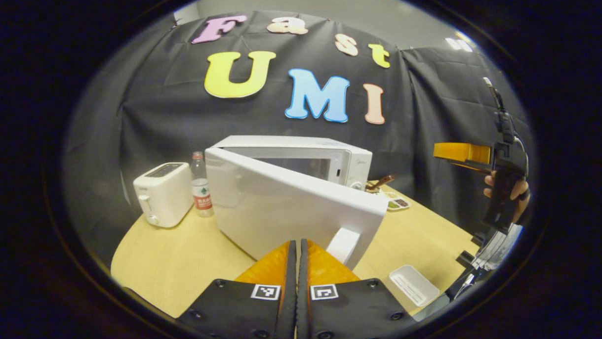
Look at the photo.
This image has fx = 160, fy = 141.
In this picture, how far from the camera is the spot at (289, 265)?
0.09 m
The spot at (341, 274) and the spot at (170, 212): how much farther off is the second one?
0.25 m
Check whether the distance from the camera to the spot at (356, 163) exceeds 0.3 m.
yes
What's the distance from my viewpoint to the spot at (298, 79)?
0.69 m
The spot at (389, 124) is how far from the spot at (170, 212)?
1.28 m
